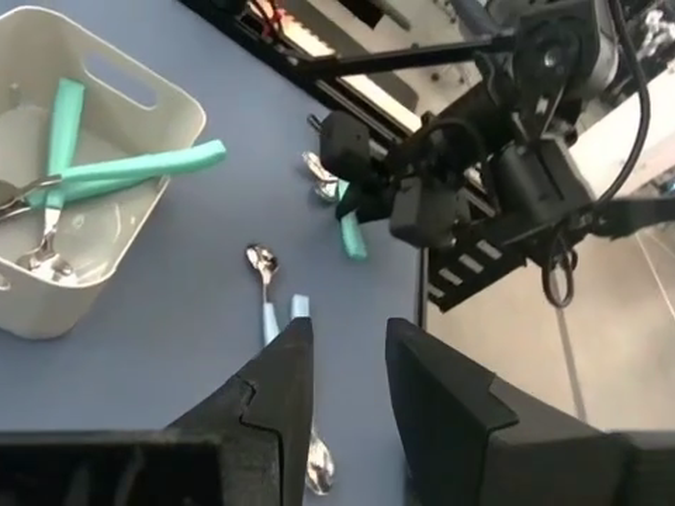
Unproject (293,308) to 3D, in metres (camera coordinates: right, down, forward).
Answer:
(-0.038, 0.047, 0.383)

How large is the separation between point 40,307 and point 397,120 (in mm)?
588

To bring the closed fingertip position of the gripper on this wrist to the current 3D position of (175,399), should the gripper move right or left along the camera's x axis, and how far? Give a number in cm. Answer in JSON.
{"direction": "left", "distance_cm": 10.9}

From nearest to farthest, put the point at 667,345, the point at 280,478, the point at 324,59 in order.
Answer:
the point at 280,478 < the point at 324,59 < the point at 667,345

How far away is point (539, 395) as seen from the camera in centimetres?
213.1

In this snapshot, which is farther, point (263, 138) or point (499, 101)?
point (263, 138)

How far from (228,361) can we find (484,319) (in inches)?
80.64

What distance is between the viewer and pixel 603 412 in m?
2.399

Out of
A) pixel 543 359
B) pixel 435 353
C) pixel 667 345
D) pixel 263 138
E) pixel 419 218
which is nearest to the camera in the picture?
pixel 435 353

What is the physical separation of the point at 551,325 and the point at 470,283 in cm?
207.6

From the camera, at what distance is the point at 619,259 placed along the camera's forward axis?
3.999 meters

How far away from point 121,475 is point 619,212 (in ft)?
2.657

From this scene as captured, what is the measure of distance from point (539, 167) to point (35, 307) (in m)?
0.353

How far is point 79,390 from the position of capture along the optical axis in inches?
10.09

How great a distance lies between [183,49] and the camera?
1.660 feet

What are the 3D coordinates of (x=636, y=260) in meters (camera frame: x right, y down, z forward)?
(2.710, 0.071, 4.276)

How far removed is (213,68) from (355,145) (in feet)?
0.727

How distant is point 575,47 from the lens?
0.322m

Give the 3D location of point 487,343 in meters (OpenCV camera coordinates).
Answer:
(0.677, 0.413, 2.105)

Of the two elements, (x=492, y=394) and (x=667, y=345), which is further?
(x=667, y=345)

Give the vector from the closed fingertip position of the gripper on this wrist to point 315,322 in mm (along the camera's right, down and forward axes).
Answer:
(-23, 40, 287)

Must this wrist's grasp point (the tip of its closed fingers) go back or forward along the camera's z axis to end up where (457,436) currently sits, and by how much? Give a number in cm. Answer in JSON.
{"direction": "back", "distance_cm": 4.1}

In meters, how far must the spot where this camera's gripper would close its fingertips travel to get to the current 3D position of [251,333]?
0.254

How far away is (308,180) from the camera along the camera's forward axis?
20.00 inches

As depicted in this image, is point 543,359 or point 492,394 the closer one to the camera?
point 492,394

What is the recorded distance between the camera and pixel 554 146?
0.361m

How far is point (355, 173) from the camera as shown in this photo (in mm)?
413
